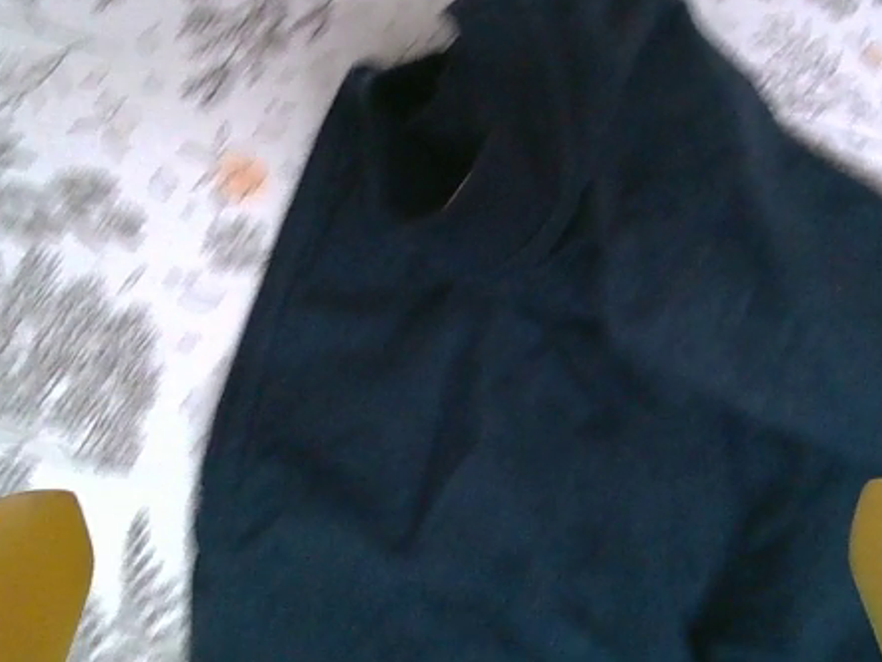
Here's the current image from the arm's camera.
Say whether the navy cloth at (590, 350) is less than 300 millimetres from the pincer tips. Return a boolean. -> True
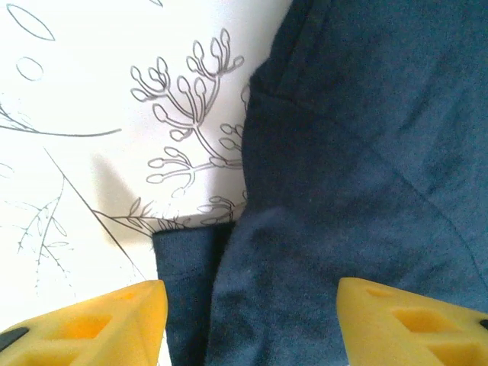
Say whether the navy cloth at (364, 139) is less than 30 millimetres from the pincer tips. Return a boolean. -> False
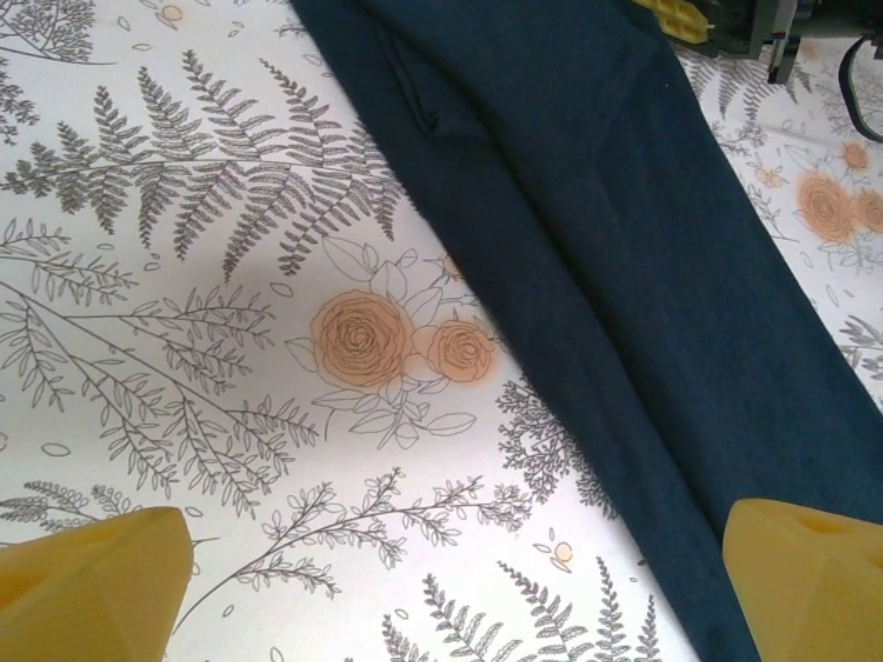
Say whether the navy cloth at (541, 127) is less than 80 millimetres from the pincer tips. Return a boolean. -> False
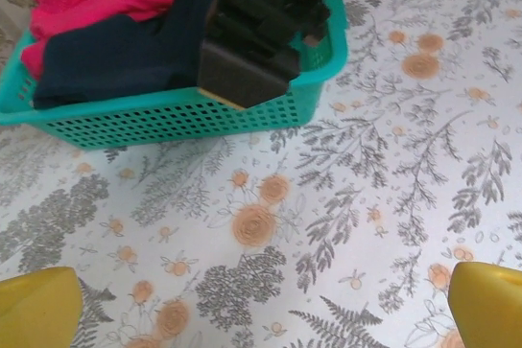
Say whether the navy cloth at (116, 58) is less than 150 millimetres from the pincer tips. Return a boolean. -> False
